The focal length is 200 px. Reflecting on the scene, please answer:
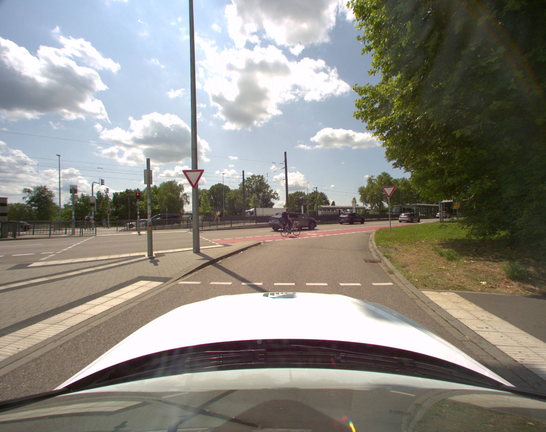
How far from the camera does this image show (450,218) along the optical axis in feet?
22.8

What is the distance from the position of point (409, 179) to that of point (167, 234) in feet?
52.0

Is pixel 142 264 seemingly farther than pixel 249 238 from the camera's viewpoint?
No

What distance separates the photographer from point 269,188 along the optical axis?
74197 mm

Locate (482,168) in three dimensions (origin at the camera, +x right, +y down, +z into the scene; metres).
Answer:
(6.61, -1.46, 6.56)

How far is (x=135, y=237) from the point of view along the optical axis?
536 inches

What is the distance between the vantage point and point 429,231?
12.2 metres

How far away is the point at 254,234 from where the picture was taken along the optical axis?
14973 millimetres

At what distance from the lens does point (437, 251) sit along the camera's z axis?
634cm

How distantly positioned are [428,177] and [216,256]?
8656 mm

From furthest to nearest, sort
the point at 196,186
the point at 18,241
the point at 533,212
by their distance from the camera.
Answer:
the point at 18,241 → the point at 196,186 → the point at 533,212

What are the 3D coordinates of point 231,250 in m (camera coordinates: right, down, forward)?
(-1.82, 1.41, 8.16)

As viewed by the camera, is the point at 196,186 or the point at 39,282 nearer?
the point at 39,282

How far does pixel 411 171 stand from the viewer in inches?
1378

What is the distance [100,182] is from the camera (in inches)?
1061

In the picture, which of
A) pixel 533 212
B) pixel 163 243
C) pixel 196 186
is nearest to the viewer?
pixel 533 212

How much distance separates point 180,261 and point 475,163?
33.8 feet

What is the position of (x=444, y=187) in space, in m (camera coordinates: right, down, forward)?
(6.11, -0.98, 7.44)

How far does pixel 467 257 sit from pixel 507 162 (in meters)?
3.62

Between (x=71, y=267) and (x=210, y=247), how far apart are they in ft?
14.9

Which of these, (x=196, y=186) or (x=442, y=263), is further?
(x=196, y=186)

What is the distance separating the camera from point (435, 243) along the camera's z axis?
7.98 meters

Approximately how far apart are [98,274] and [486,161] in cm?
1201
